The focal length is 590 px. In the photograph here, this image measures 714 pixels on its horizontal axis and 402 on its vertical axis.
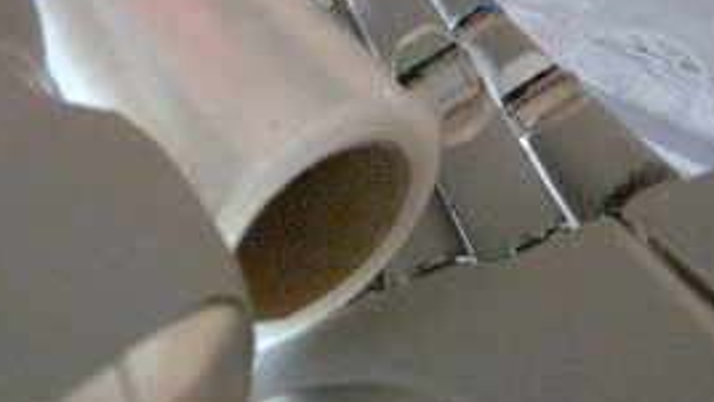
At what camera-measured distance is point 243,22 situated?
3.23 inches

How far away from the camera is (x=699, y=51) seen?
1.602 ft

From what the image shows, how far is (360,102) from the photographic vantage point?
0.242 feet

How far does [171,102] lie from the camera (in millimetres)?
78

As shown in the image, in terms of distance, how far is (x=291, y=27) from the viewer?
3.21 inches

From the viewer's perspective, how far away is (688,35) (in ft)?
1.608

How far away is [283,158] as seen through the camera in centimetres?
7.2
